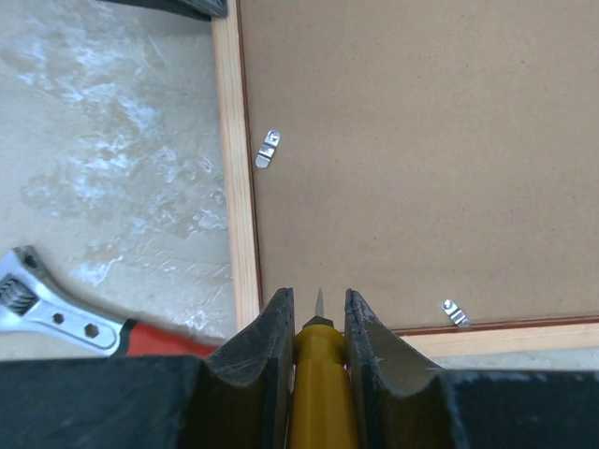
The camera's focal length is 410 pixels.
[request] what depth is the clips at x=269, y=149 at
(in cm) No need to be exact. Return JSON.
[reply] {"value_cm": 24}
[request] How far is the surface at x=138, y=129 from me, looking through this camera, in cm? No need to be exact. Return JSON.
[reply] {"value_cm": 25}
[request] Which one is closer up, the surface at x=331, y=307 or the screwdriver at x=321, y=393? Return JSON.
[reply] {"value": "screwdriver at x=321, y=393"}
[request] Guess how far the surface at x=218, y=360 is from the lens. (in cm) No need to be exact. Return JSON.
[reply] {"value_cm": 8}
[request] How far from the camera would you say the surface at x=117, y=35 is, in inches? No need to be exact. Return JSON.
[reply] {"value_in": 10}
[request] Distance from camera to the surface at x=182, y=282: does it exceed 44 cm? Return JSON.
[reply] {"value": false}
